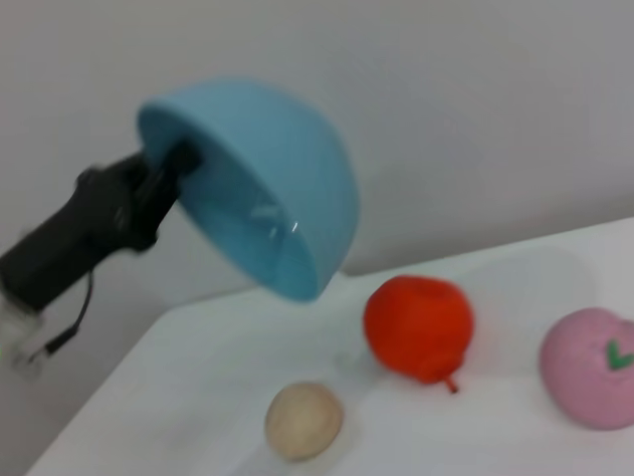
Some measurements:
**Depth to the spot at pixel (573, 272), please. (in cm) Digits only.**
45.9

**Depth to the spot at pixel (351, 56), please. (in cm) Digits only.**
50.9

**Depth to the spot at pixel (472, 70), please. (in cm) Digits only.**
47.6

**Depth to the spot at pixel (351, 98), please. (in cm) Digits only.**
53.7

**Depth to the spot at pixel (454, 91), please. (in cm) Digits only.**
49.4

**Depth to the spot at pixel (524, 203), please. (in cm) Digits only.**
54.3

